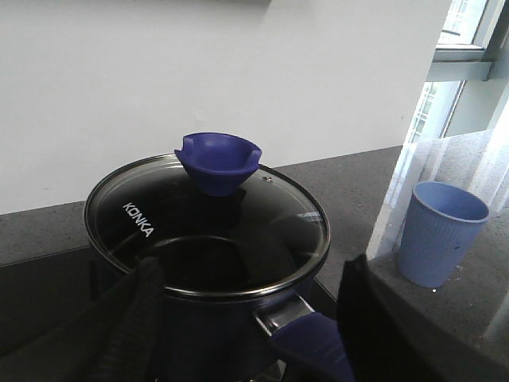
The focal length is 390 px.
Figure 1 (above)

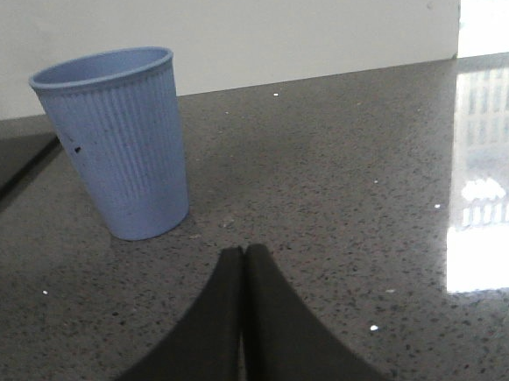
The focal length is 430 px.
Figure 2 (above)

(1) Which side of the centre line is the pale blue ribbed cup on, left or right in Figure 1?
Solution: right
